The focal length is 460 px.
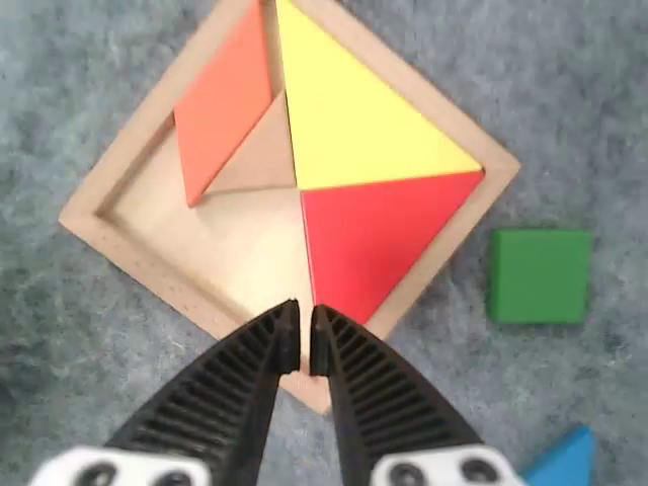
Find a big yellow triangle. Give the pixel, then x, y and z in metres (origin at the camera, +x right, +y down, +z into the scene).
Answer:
[354,122], at (0.007, -0.044, 0.165)

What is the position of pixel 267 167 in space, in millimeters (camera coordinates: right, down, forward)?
(-24, -28, 166)

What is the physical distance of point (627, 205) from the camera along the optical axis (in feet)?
0.59

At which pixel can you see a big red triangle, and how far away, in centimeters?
[380, 238], 16.9 centimeters

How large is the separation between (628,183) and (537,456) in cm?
11.6

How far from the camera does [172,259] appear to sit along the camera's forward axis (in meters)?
0.17

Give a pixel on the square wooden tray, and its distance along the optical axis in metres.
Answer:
(152, 268), 0.169 metres

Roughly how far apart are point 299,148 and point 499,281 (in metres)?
0.09

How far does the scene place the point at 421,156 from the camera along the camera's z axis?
168 millimetres

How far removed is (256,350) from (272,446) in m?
0.10

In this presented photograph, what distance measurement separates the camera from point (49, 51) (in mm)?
165

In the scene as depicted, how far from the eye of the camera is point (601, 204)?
18.1 centimetres

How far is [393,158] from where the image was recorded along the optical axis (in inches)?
6.58

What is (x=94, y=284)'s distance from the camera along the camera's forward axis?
17.4 centimetres

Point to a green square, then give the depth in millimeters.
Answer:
(539, 275), 175 millimeters

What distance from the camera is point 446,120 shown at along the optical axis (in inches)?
6.57

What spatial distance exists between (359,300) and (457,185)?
56mm

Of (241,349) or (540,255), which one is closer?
(241,349)

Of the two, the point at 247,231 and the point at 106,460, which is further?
the point at 247,231

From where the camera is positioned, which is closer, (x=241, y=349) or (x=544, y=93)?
(x=241, y=349)

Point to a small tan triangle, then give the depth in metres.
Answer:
(253,162), 0.166 metres

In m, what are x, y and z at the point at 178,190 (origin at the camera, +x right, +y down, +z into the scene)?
(-0.058, -0.020, 0.171)

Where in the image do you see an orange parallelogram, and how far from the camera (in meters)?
(223, 101), 0.163 meters
